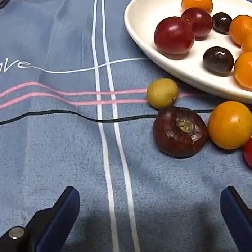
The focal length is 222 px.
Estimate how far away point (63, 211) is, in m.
0.092
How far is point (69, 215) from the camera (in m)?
0.098
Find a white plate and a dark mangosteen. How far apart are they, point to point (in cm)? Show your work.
White plate: at (145, 19), depth ≈ 25.6 cm
Dark mangosteen: at (178, 131), depth ≈ 15.9 cm
Difference in the image plane ≈ 14.3 cm
Depth difference = 25.6 - 15.9 = 9.7 cm
Straight-line distance = √(difference in the image plane² + depth difference²) = √(14.3² + 9.7²) = 17.3 cm
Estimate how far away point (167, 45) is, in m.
0.206
